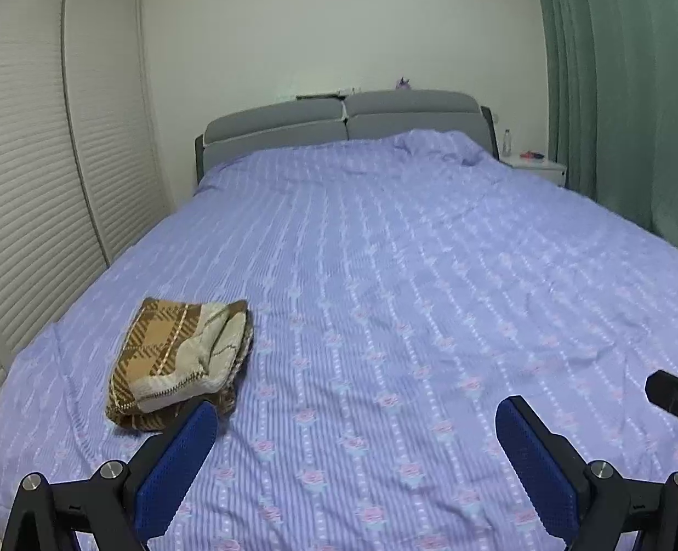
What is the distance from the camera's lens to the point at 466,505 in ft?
0.815

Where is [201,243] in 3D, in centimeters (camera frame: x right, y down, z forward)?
(-37.2, -9.2, 86.5)

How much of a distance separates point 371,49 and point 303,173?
1196 millimetres

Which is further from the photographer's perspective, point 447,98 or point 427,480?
point 447,98

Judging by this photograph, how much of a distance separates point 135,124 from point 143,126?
0.113 meters

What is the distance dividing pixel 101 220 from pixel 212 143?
80.9 centimetres

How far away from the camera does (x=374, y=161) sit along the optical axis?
56.75 inches

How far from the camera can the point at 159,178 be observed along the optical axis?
2.143 m

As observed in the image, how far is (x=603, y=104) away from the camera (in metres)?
1.328

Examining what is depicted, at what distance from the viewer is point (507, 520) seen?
0.225 metres

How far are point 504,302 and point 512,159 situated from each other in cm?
205.2

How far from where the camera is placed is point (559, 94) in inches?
67.81

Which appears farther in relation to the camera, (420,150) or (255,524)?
(420,150)

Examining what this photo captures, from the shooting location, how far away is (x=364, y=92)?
6.236 ft

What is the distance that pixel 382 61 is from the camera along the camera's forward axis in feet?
6.260

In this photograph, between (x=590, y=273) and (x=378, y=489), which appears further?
(x=590, y=273)

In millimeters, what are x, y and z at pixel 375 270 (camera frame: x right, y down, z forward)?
(65, -9, 598)

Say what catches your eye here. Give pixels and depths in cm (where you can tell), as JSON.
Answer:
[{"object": "bed", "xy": [470, 287], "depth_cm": 52.5}, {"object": "grey headboard", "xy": [344, 120], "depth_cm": 187.9}, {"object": "white nightstand", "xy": [536, 169]}]
